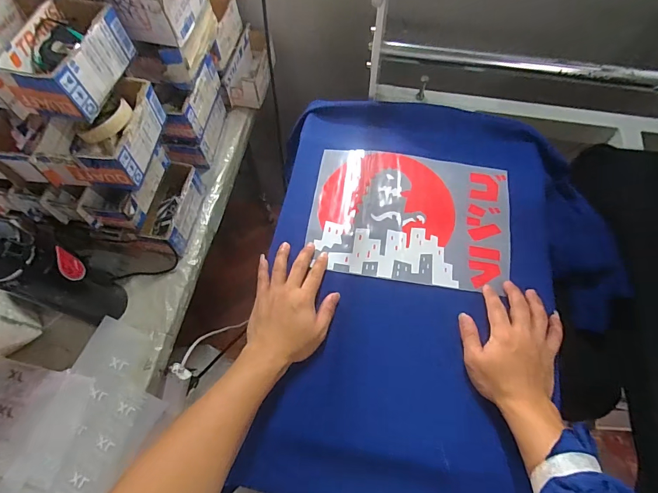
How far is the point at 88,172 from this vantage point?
0.524m

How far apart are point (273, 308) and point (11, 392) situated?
18.67 inches

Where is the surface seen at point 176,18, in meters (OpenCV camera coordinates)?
(-0.230, -0.345, 0.557)

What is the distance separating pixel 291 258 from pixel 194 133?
13.08 inches

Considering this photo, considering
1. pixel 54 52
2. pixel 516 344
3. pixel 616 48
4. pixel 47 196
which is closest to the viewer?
pixel 516 344

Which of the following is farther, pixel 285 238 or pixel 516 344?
pixel 285 238

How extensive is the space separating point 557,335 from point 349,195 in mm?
346

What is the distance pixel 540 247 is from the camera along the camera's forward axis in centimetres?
55.1

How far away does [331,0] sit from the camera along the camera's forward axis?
732 millimetres

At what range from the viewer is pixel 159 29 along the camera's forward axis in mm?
559

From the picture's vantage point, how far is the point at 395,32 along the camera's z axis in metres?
0.807

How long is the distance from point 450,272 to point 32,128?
669mm

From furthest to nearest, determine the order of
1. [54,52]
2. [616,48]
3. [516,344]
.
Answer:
[616,48], [54,52], [516,344]

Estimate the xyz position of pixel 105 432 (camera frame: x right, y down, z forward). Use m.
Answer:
(-0.354, 0.295, 0.584)

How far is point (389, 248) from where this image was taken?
0.552m

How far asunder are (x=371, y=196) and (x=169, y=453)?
424 millimetres

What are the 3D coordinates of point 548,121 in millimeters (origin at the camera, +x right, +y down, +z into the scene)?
(498, -285, 839)

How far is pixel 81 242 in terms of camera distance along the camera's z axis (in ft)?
2.254

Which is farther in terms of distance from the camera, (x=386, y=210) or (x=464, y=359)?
(x=386, y=210)

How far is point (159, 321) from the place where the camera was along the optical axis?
0.652 m

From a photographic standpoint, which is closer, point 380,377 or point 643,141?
point 380,377

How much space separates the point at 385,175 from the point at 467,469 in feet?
1.365

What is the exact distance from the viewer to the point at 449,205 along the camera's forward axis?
58.1 cm
